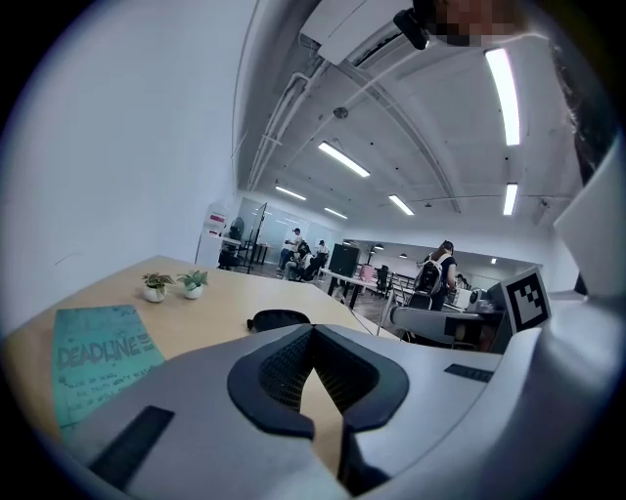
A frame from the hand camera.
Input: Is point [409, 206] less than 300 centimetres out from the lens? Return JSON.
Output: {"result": false}
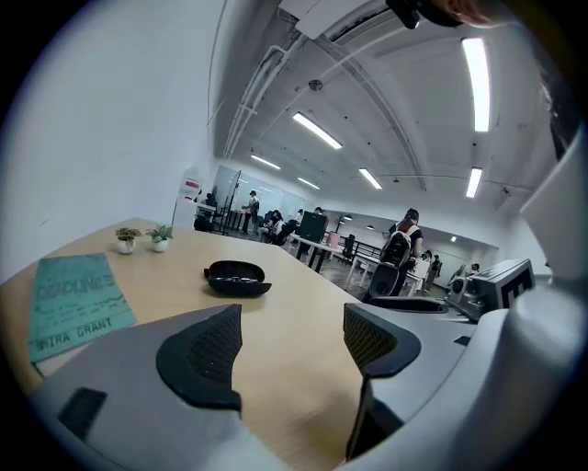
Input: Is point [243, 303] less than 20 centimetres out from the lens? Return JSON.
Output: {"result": false}
